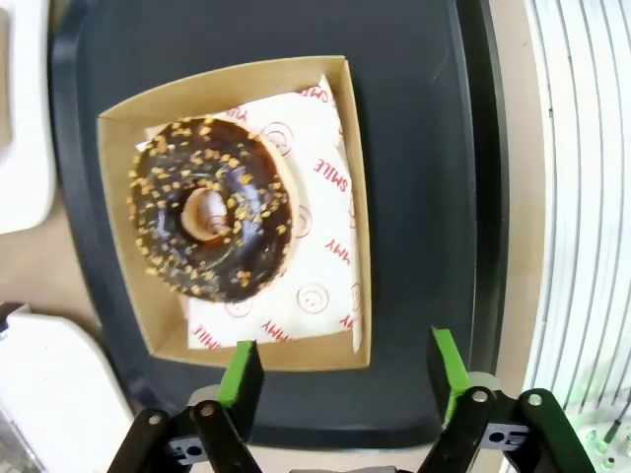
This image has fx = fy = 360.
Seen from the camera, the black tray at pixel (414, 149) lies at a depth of 173 millimeters.
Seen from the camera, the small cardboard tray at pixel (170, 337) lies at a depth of 200 millimeters.
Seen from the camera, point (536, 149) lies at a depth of 160 millimeters.
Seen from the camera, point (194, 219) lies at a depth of 174 millimeters.
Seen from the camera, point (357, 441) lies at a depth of 224 millimeters.
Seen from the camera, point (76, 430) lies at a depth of 296 millimeters.
